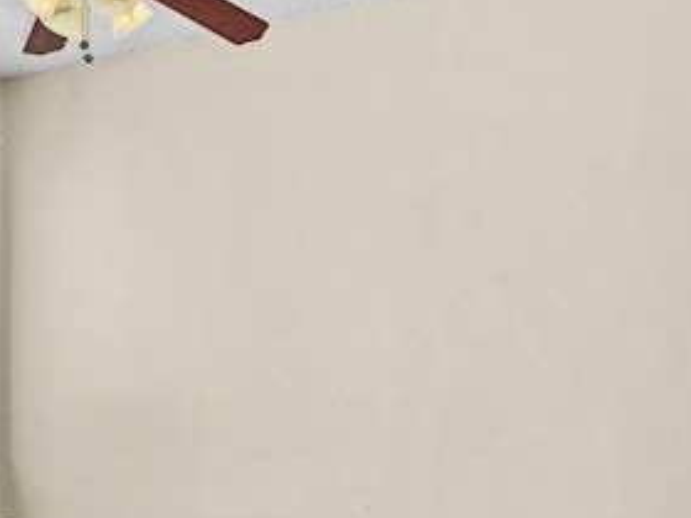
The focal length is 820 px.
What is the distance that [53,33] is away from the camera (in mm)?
2527

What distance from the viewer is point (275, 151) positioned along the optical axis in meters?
3.46

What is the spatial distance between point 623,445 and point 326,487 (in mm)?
1099

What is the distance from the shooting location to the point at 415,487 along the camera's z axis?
312cm

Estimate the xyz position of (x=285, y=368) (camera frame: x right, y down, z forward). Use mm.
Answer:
(-259, 460, 3391)

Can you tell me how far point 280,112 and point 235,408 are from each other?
1268mm

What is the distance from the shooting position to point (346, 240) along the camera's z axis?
330 cm

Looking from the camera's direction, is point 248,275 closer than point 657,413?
No

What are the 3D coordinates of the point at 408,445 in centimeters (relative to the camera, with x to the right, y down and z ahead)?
(23, 71, 315)

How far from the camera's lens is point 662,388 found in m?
2.83

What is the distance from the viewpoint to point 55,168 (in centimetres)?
395

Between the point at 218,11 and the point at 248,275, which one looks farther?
the point at 248,275

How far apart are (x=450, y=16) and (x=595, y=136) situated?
0.70 meters

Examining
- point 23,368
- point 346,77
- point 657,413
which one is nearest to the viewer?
point 657,413

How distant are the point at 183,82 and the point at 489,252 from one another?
1568 mm

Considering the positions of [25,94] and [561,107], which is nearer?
[561,107]

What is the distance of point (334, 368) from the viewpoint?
10.8 ft

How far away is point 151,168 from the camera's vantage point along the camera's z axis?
372 cm

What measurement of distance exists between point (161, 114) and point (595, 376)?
83.7 inches

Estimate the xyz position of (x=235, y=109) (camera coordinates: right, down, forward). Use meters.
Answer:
(-0.48, -0.64, 3.55)

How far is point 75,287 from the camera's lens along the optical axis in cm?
386

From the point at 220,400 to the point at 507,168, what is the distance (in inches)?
59.1

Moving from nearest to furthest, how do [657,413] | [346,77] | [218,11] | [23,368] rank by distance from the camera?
[218,11] < [657,413] < [346,77] < [23,368]
